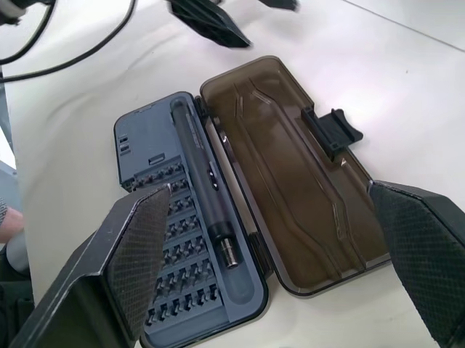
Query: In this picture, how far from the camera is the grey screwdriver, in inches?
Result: approx. 7.2 inches
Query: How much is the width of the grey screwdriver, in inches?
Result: approx. 0.7 inches
